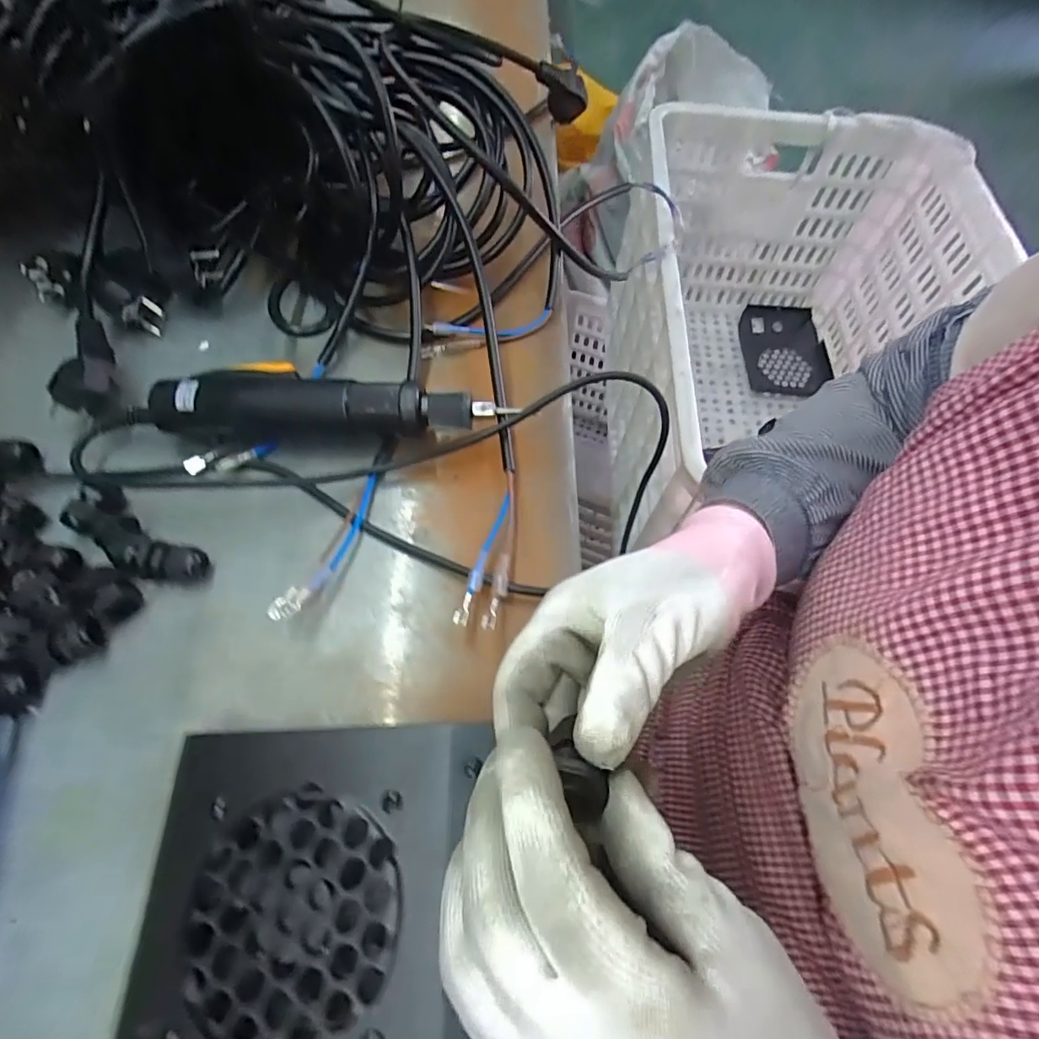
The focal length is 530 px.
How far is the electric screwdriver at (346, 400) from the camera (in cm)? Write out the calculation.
Edges: (151, 388), (503, 415)
Real span across the line of sight ≈ 24.1 cm
Span in the image = √((503 - 151)² + (415 - 388)²) = 353 px
Distance from the camera = focal length · real span / span in the image = 530 · 24.1 / 353 = 36.2 cm
